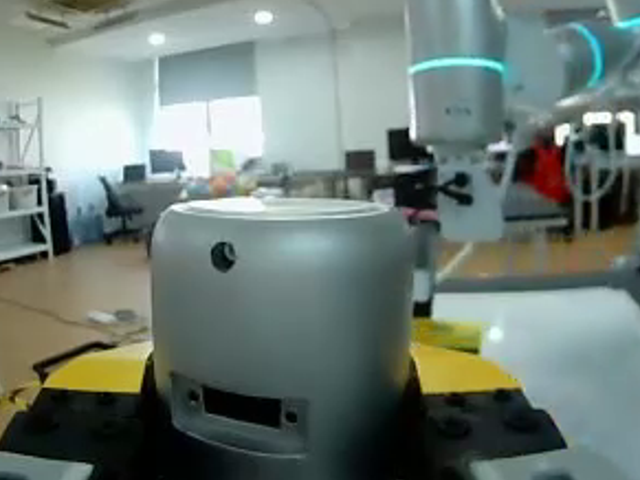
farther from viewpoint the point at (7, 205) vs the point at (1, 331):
the point at (7, 205)
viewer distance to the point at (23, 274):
3.83 m
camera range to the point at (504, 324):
0.62 m
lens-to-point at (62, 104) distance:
4.89 m
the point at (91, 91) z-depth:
5.28 m
